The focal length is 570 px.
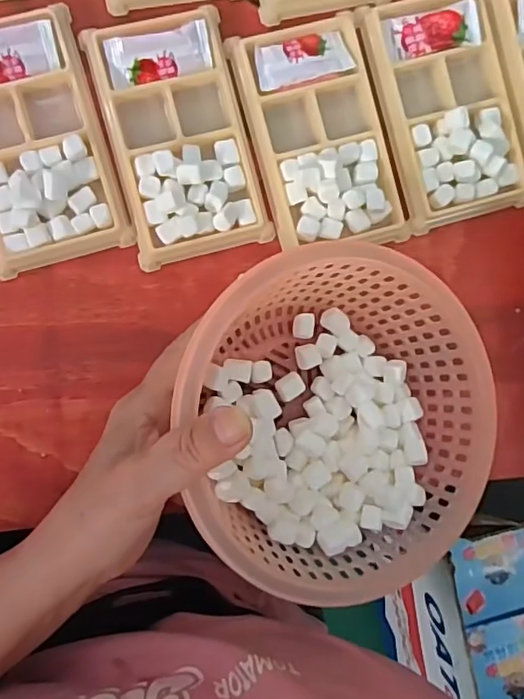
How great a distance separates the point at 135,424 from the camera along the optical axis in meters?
0.261

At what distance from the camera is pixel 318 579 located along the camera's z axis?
277mm

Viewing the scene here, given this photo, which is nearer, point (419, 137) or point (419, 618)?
point (419, 137)

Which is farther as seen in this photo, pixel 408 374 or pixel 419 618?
pixel 419 618

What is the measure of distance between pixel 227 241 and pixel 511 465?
0.759 ft

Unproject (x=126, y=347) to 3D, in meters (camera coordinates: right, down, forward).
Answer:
(-0.079, -0.001, 0.328)

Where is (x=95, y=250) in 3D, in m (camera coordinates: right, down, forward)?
(-0.097, -0.057, 0.325)

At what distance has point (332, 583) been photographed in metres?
0.277

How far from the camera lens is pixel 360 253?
0.285 metres

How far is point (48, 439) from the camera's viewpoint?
0.324 m

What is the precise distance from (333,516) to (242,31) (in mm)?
285

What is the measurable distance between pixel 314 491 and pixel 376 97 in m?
0.238

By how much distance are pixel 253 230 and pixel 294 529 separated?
0.170 m

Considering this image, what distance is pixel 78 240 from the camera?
0.321m

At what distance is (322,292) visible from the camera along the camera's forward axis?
1.055 ft

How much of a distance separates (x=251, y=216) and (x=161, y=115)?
7.9 cm

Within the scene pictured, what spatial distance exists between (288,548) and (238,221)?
0.184 meters

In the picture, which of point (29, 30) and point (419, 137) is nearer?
point (29, 30)

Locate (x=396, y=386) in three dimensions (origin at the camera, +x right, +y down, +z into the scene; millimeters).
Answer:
(78, 22, 337)

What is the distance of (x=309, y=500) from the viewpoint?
31.4 centimetres

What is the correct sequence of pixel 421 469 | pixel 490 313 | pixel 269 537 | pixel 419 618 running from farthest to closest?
pixel 419 618 > pixel 490 313 > pixel 421 469 > pixel 269 537

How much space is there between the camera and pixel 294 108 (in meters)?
0.338

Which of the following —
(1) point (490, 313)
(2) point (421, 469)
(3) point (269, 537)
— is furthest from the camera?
(1) point (490, 313)
